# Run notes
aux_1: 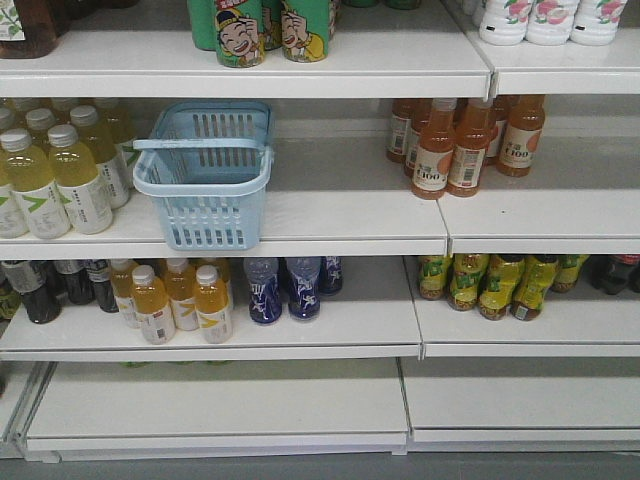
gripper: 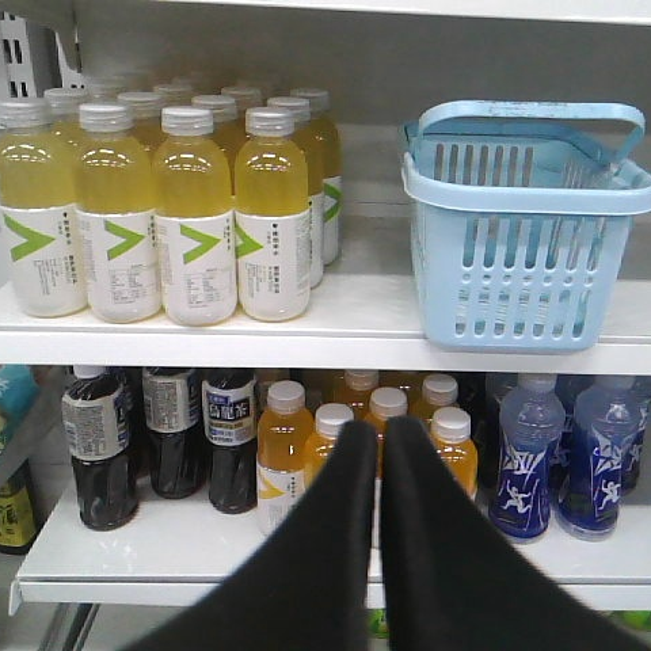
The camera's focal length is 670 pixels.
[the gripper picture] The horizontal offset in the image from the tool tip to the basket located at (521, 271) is 11.9cm to the right.
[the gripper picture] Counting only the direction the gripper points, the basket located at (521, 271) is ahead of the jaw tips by 39.8cm.
